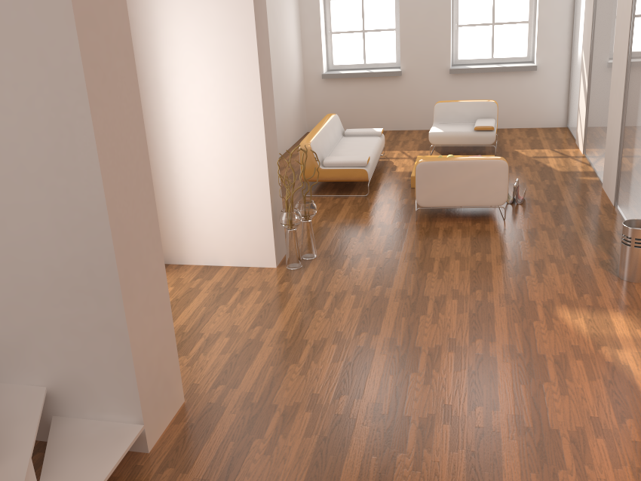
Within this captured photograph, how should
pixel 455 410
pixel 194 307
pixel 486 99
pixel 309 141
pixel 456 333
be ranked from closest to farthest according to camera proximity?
pixel 455 410 → pixel 456 333 → pixel 194 307 → pixel 309 141 → pixel 486 99

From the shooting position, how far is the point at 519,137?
10.3m

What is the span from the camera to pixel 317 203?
25.7ft

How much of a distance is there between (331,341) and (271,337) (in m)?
0.44

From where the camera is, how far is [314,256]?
20.4ft

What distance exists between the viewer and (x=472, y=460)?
3.54 meters

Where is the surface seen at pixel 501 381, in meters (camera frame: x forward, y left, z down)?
(4.21, -1.12, 0.87)

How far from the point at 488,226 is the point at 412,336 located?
239 cm

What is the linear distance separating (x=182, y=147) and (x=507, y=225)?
10.8ft

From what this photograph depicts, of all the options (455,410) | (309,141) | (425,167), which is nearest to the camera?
(455,410)

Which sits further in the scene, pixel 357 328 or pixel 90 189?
pixel 357 328

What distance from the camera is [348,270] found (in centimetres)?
594

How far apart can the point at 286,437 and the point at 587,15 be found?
7579 millimetres

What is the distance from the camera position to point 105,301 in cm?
341

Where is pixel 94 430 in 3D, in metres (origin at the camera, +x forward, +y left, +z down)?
(3.63, 1.23, 1.03)

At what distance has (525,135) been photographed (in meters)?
10.4

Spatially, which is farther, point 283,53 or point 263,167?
point 283,53

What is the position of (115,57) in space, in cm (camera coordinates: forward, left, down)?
(324, 101, -90)

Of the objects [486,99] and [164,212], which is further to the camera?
[486,99]

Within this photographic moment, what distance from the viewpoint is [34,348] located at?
143 inches

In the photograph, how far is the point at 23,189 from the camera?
3274 mm

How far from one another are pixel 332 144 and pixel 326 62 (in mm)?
3306

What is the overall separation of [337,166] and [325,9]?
4.50 m
